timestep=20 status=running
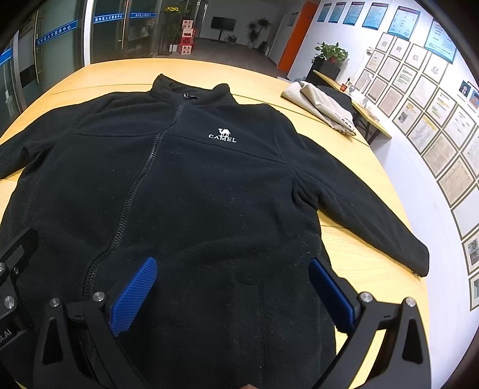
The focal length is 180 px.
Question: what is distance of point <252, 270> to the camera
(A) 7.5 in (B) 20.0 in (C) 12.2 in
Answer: (A) 7.5 in

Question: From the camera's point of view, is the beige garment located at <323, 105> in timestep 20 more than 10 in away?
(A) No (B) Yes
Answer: (B) Yes

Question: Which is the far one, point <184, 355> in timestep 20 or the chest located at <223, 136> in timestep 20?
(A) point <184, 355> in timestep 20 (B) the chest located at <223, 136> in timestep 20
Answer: (B) the chest located at <223, 136> in timestep 20

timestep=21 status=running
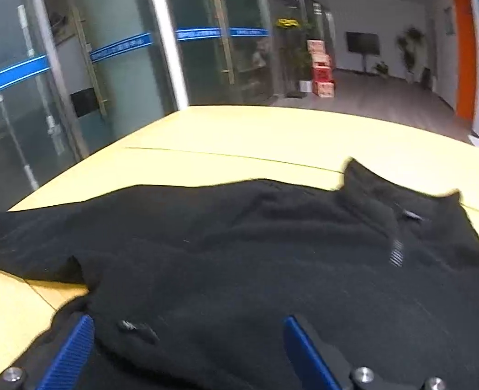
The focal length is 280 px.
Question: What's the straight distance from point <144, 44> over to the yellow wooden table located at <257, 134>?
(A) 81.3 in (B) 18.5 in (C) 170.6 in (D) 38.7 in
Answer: (A) 81.3 in

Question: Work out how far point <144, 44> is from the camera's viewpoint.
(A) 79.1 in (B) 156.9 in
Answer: (A) 79.1 in

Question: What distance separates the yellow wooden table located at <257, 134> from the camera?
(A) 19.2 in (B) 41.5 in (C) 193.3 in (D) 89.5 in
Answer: (A) 19.2 in

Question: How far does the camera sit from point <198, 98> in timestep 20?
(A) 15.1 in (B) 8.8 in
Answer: (A) 15.1 in

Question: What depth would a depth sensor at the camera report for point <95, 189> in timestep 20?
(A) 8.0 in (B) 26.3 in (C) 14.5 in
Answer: (A) 8.0 in

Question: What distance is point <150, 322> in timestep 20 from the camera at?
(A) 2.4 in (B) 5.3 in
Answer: (B) 5.3 in

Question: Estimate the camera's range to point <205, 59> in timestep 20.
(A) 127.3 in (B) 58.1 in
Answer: (A) 127.3 in

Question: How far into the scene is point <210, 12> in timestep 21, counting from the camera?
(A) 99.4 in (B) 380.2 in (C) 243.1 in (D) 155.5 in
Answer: (A) 99.4 in

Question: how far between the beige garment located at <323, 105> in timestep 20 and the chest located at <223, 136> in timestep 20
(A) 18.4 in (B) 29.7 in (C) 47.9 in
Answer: (A) 18.4 in

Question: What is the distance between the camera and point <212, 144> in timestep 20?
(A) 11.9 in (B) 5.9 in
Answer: (A) 11.9 in

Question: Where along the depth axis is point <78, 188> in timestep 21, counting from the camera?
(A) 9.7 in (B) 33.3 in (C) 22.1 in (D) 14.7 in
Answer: (D) 14.7 in

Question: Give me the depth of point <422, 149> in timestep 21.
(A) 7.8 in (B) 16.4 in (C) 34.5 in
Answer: (B) 16.4 in

